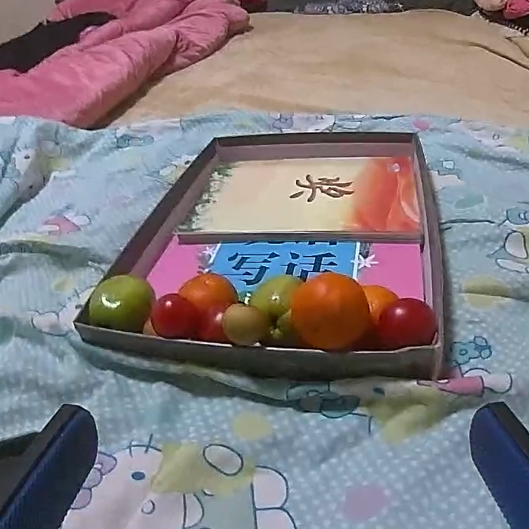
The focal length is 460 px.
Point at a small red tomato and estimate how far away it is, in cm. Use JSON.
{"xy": [408, 320], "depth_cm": 22.7}
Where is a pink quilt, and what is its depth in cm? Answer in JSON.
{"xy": [174, 7], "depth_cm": 138.6}
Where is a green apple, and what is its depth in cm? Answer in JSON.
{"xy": [120, 300], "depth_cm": 27.6}
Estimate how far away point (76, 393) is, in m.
0.26
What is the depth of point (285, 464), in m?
0.23
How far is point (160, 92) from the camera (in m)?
0.83
